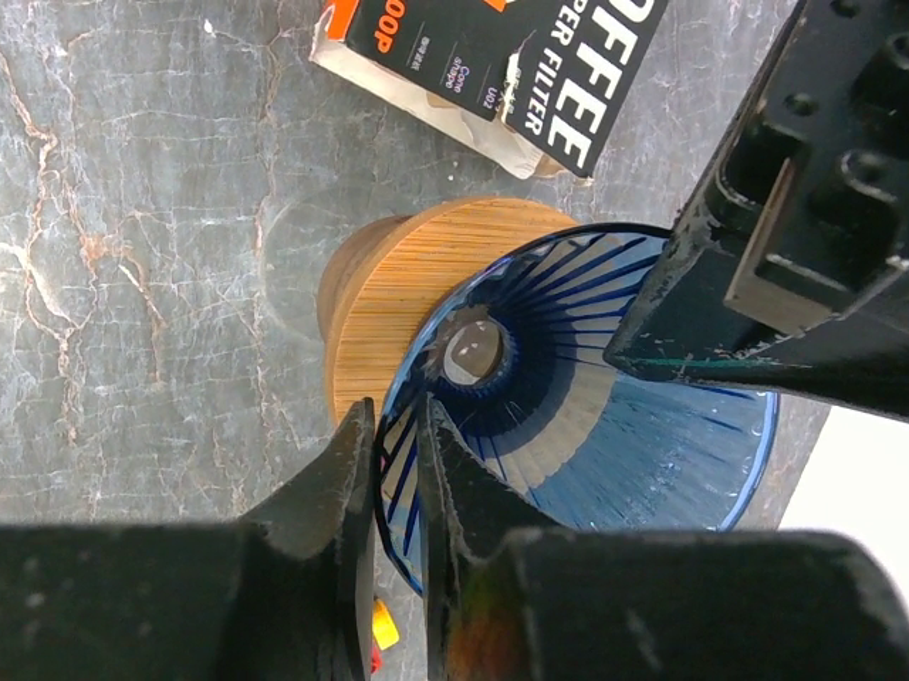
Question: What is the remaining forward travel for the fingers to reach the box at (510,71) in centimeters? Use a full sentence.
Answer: Looking down the gripper's axis, the fingertips are behind the box by 16.4 cm.

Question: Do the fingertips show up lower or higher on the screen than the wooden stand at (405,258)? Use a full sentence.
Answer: The fingertips are lower in the 2D image.

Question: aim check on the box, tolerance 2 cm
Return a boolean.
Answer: False

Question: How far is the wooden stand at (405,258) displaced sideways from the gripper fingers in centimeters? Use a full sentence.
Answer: The arm's lateral step to align the jaws with the wooden stand is 0.2 cm right.

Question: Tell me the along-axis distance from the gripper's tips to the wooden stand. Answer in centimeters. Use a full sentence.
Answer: Looking down the gripper's axis, the fingertips are behind the wooden stand by 4.6 cm.

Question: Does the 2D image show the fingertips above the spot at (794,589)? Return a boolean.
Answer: True.

